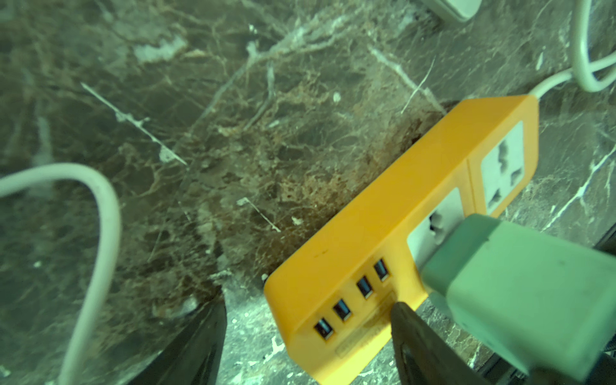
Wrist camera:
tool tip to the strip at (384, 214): 54 mm.
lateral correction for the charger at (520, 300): Right.
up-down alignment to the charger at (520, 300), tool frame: 30 mm up.
